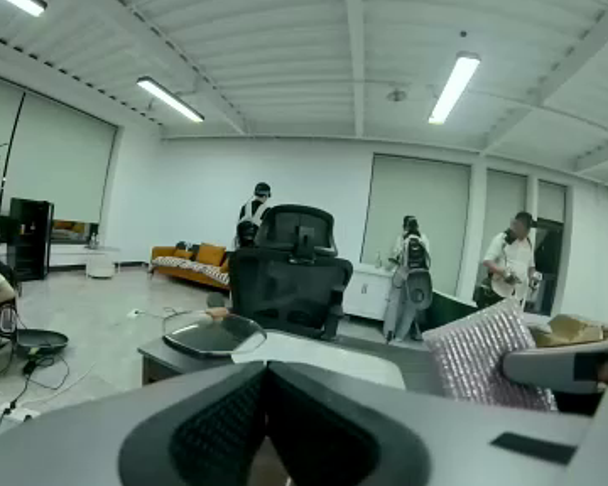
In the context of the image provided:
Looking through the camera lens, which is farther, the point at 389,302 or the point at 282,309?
the point at 389,302

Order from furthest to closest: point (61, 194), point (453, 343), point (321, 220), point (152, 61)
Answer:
1. point (61, 194)
2. point (152, 61)
3. point (321, 220)
4. point (453, 343)

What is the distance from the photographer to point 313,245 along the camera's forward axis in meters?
0.954

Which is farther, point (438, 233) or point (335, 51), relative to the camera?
point (438, 233)

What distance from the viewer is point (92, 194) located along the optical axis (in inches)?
129.37

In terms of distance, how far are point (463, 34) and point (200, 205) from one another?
4.376m

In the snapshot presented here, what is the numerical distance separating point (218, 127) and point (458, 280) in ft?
15.822

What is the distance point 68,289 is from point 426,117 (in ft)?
16.953

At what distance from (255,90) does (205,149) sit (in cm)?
183.9

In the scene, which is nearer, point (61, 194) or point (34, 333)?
point (34, 333)

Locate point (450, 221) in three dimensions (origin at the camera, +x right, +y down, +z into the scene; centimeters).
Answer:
(230.5, -32.1, 381.7)

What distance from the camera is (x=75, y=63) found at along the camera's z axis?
2060 millimetres

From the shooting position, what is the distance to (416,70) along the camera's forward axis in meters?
2.235

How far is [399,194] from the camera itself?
3924 mm

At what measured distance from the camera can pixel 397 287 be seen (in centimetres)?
307.4

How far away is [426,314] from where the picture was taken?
344.9cm

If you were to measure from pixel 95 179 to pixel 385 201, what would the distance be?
476.9 centimetres

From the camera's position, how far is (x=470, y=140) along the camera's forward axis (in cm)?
350.2

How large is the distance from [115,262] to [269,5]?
14.290 feet

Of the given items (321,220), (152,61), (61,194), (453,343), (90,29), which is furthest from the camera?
(61,194)

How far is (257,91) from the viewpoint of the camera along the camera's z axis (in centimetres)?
308.3

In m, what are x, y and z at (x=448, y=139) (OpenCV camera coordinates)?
(2.274, -1.581, 3.613)

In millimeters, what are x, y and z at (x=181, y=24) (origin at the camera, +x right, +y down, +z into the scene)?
(-1086, -2097, 1772)
